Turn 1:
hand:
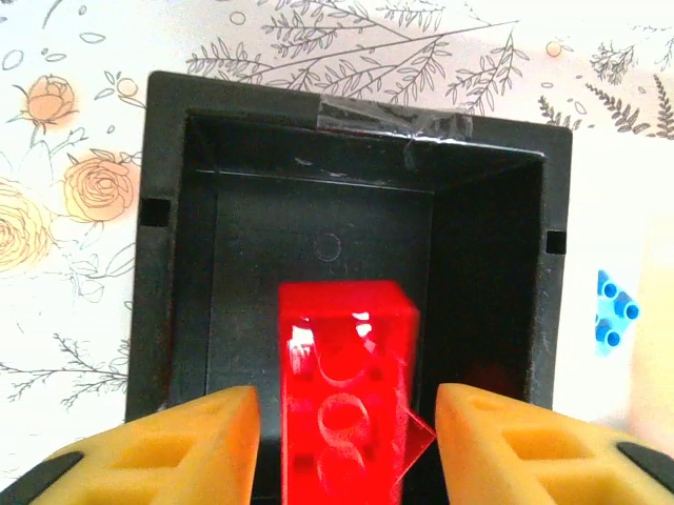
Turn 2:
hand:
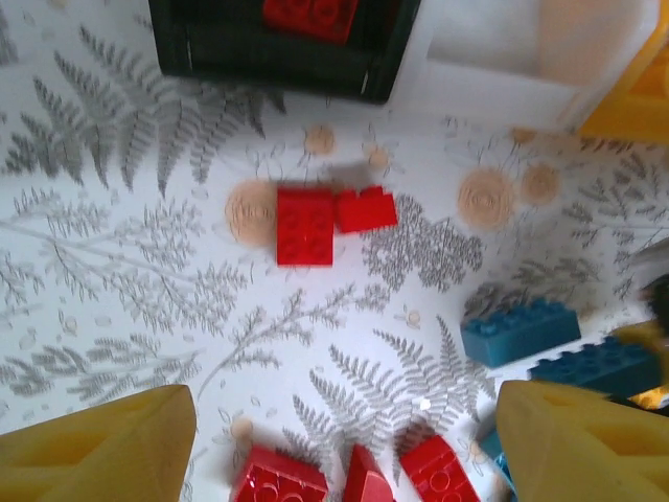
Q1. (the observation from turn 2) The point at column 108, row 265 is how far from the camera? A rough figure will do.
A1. 23 centimeters, roughly.

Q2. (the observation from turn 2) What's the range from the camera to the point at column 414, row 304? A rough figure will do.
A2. About 26 centimeters.

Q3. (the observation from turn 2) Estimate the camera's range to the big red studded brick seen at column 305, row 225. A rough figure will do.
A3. I'd say 23 centimeters.

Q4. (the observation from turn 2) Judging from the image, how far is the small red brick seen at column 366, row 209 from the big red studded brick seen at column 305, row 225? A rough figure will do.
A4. Roughly 4 centimeters.

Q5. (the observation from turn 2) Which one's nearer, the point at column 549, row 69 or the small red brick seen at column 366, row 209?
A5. The small red brick seen at column 366, row 209 is closest.

